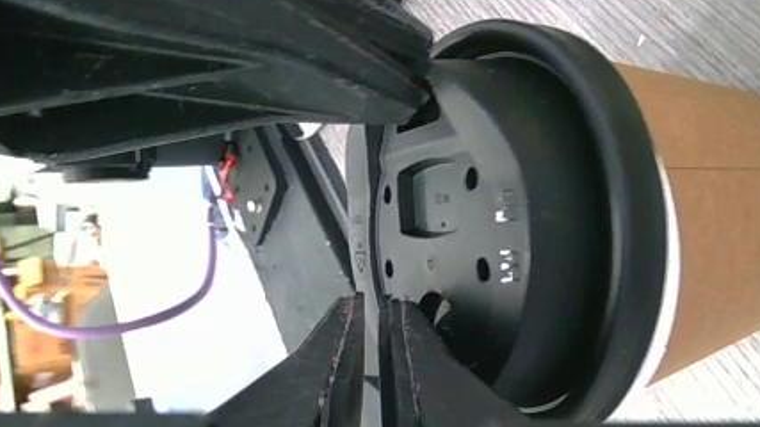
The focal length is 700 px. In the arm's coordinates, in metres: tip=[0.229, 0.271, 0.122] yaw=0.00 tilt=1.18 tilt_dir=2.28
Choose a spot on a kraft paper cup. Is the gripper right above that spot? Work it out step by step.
Kraft paper cup: pixel (759, 191)
Going straight down, the gripper lands at: (696, 273)
Offset right in the image ≈ 0.049 m
Offset up in the image ≈ 0.028 m
Image right, in the arm's axes = (cos(yaw), sin(yaw)) = (cos(0.00), sin(0.00)) = (1.000, 0.000)
Image up, in the arm's axes = (-sin(yaw), cos(yaw)) = (0.000, 1.000)
Move = offset right * image right + offset up * image up = 0.049 * (1.000, 0.000) + 0.028 * (0.000, 1.000) = (0.049, 0.028) m
New position = tip + move = (0.229, 0.271) + (0.049, 0.028) = (0.278, 0.299) m
Distance to move = sqrt(0.049^2 + 0.028^2) = 0.056 m
Lined up (within 0.02 m)? 0.056 >= 0.02, so no
